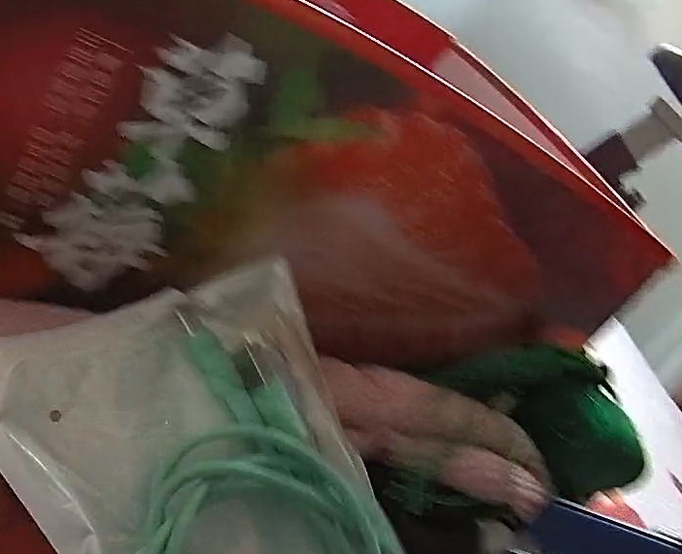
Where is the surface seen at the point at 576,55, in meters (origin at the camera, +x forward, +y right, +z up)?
(1.216, 0.432, 0.403)

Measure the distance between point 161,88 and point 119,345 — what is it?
0.227ft

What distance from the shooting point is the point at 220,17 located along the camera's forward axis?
176 millimetres

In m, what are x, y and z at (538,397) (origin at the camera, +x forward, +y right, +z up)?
(0.286, 0.082, -0.045)

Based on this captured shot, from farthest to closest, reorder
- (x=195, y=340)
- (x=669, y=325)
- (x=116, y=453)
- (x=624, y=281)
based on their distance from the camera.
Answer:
(x=669, y=325) → (x=624, y=281) → (x=195, y=340) → (x=116, y=453)

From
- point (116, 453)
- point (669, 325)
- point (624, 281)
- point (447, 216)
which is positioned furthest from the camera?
point (669, 325)

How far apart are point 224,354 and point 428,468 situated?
3.44 inches

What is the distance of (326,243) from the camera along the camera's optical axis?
0.789 ft

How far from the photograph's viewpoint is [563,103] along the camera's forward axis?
1234 millimetres

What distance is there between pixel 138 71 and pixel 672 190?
1.206 m

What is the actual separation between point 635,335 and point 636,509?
88.9 centimetres

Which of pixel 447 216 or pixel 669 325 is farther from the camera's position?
pixel 669 325

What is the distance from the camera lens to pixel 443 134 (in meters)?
0.228

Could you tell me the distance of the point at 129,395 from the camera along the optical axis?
0.156 metres

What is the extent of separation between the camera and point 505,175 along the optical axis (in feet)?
0.816

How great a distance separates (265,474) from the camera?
15.9 cm

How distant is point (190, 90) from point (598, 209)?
0.170 meters

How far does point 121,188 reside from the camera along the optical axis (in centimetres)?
19.8

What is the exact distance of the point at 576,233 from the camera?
0.932ft

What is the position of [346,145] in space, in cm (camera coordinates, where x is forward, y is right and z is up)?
(21.7, 0.3, 4.0)

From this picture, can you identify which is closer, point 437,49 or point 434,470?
point 434,470

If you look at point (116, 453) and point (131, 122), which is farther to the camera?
point (131, 122)

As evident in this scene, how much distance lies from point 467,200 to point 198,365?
121 mm
